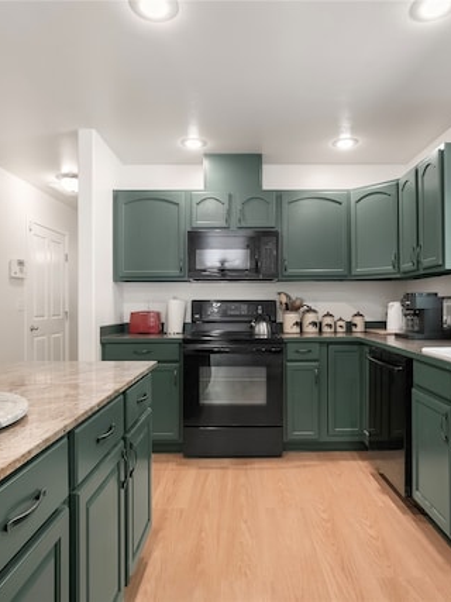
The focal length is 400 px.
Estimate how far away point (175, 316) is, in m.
3.590
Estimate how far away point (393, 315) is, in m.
3.414
